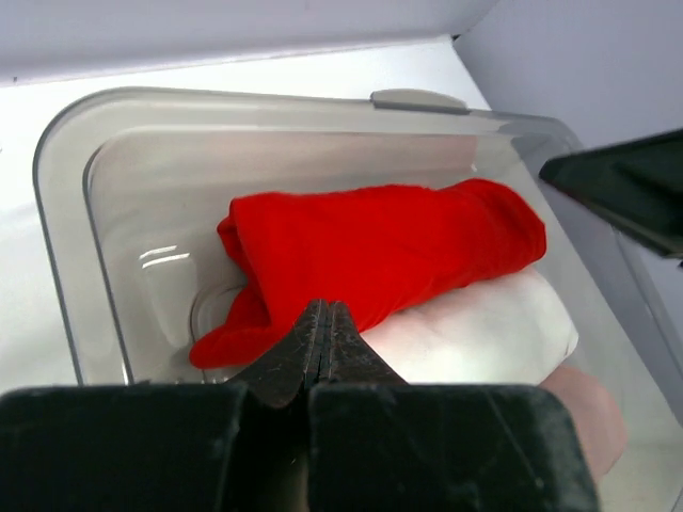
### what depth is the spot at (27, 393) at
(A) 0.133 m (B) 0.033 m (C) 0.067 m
(B) 0.033 m

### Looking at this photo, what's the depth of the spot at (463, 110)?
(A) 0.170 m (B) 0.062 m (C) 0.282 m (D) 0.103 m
(C) 0.282 m

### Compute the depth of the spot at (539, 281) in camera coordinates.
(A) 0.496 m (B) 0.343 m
(B) 0.343 m

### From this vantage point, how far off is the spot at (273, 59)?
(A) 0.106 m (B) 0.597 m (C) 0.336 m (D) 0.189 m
(C) 0.336 m

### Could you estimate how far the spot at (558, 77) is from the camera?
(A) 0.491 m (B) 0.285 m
(A) 0.491 m

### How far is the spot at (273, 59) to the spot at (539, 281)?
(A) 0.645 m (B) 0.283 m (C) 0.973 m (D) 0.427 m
(B) 0.283 m

